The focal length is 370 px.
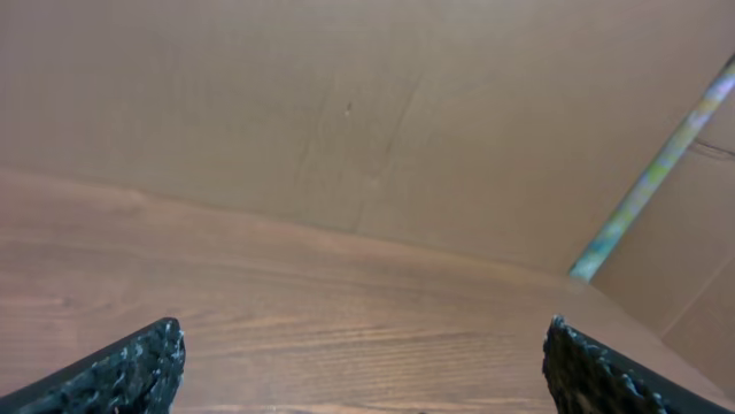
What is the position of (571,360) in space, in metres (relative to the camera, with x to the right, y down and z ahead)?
(0.046, 0.034, 0.083)

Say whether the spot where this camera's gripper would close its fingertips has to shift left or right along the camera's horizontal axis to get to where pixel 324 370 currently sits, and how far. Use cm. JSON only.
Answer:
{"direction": "left", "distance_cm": 4.8}

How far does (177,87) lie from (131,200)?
180 mm

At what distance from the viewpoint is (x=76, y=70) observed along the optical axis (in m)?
0.491

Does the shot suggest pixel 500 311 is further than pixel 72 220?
Yes

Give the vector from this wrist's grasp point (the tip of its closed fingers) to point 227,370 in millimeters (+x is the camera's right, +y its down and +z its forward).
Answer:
(-137, 127, 269)

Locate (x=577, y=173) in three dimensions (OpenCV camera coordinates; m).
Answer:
(0.488, -0.081, 0.869)

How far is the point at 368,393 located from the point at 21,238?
0.420 meters

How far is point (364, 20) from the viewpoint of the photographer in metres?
0.572

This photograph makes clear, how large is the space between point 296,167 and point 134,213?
0.832 feet

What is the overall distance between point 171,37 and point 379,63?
306mm

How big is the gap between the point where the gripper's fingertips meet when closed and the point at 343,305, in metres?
0.446

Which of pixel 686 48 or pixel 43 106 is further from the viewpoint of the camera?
pixel 686 48

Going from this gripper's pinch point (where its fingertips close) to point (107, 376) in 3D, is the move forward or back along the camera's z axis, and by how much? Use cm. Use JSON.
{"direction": "back", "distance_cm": 2.7}

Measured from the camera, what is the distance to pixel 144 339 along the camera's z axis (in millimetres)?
78

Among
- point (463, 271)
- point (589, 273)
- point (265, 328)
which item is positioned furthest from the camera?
point (589, 273)

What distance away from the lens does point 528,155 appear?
0.800 m

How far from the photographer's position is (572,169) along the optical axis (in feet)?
2.820

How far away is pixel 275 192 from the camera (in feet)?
2.159

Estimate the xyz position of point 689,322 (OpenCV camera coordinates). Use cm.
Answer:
(72.3, 25.8, 83.1)

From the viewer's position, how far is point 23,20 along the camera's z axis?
0.453m

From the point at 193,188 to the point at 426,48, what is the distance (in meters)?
0.450

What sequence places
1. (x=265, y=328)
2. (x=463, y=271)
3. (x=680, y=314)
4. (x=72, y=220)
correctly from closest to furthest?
1. (x=265, y=328)
2. (x=72, y=220)
3. (x=463, y=271)
4. (x=680, y=314)

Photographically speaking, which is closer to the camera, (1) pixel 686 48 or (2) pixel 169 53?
(2) pixel 169 53

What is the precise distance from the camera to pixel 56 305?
0.355m

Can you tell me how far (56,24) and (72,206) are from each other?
229 millimetres

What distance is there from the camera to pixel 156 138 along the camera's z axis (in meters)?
0.558
